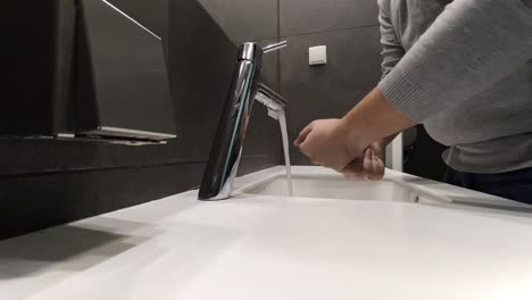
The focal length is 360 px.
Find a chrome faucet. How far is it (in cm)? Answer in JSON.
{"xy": [238, 121], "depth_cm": 62.0}
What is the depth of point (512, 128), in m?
0.66
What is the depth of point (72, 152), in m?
0.47
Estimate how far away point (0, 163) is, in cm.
40.4
